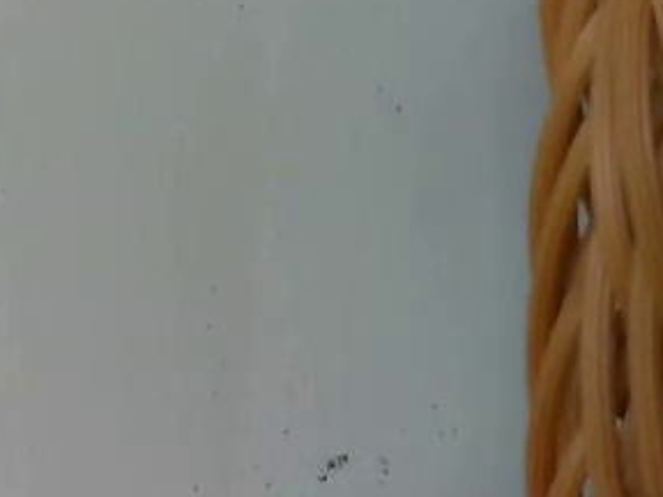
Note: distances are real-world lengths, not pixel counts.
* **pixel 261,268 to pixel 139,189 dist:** 1.2 inches.
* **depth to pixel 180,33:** 9.7 inches.
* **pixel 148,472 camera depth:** 9.7 inches.
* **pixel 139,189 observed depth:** 9.5 inches.
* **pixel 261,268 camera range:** 10.1 inches.
